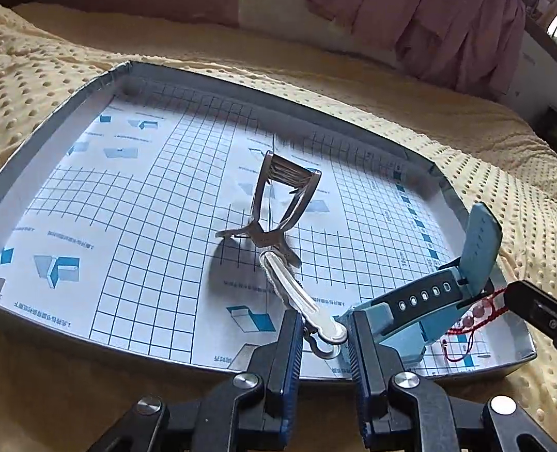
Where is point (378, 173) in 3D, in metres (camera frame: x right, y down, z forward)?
(0.104, -0.056, 0.319)

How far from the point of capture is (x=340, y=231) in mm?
224

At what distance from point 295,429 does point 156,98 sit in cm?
27.6

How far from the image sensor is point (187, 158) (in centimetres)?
22.0

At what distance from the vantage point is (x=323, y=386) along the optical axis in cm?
11.5

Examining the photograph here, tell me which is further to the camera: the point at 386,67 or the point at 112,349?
the point at 386,67

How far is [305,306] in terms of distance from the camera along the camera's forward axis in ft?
0.398

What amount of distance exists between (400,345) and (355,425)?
1.86 inches

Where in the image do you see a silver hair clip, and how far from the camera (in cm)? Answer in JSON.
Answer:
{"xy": [300, 296], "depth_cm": 12.6}

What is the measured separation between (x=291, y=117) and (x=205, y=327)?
0.713 feet

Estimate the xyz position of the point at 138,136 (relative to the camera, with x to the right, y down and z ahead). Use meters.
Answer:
(-0.107, -0.067, 0.218)

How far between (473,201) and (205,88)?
0.336 metres

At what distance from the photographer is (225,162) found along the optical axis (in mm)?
232

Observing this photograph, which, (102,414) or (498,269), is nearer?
(102,414)

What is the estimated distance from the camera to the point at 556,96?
1016 millimetres

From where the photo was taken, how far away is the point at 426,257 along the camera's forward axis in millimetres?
237

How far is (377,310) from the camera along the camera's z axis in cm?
14.1

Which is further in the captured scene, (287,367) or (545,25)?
(545,25)

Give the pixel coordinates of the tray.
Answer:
[44, 170]
